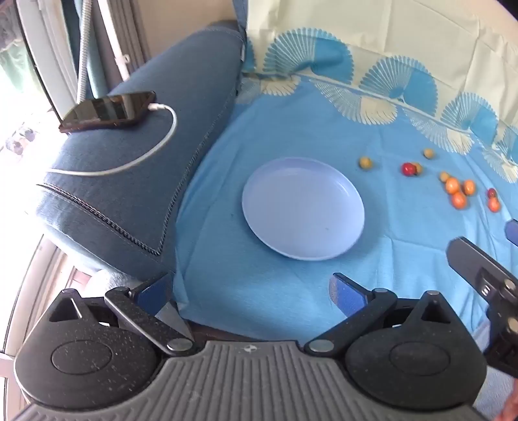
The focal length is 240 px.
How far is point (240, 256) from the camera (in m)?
0.345
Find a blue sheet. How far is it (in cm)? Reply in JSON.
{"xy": [232, 284], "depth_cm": 32.4}
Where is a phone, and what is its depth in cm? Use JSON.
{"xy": [126, 108], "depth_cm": 27.5}
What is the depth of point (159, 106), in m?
0.278
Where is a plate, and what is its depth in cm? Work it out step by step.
Pixel: (301, 206)
Endpoints: (247, 180), (359, 236)
Size in the image = √((359 - 247)² + (236 - 180)²) = 125 px
Physical size ≈ 19.8 cm
Depth = focal length × physical size / size in the image = 240 × 19.8 / 125 = 38.0 cm
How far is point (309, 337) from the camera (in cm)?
28.3
